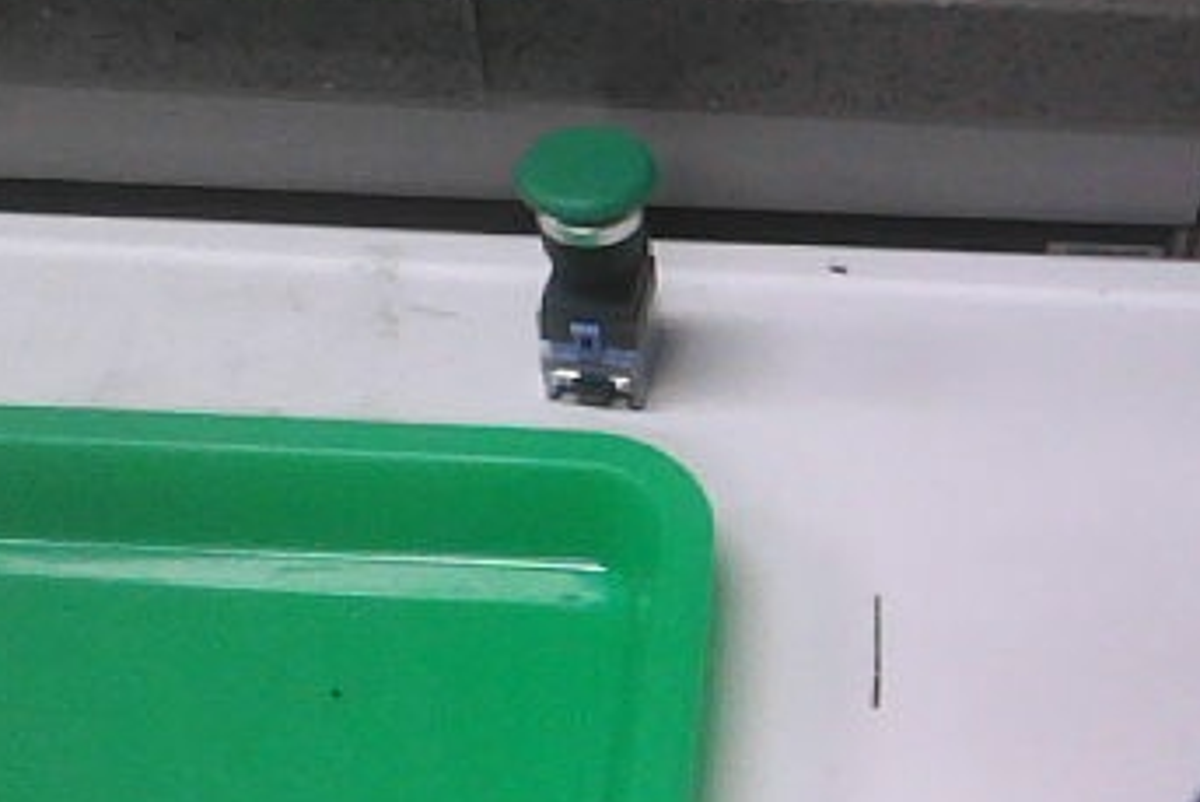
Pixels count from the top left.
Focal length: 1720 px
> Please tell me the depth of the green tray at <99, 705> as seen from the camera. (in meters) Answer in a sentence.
The distance from the camera to the green tray at <99, 705> is 0.432m.
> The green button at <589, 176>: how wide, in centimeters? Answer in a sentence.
Width-wise, the green button at <589, 176> comes in at 3.8cm.
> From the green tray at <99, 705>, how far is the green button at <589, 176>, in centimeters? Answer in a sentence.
The distance of the green tray at <99, 705> from the green button at <589, 176> is about 18.5cm.
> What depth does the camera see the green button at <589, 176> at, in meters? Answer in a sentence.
The green button at <589, 176> is at a depth of 0.467m.
